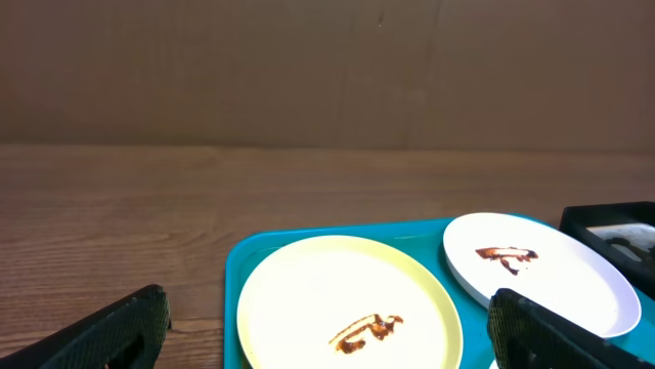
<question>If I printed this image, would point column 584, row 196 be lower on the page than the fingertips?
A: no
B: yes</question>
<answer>A</answer>
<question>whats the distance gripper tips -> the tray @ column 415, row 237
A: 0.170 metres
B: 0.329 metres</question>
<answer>B</answer>
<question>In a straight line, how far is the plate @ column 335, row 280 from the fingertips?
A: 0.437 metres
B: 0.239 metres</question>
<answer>B</answer>
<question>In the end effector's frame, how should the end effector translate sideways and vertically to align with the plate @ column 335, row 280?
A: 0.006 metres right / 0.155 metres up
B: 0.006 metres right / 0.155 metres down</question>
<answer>B</answer>
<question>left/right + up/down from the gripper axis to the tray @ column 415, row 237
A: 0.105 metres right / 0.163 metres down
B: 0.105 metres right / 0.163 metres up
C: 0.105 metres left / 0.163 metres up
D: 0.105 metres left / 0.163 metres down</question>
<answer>A</answer>
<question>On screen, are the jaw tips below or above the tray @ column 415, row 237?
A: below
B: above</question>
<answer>A</answer>
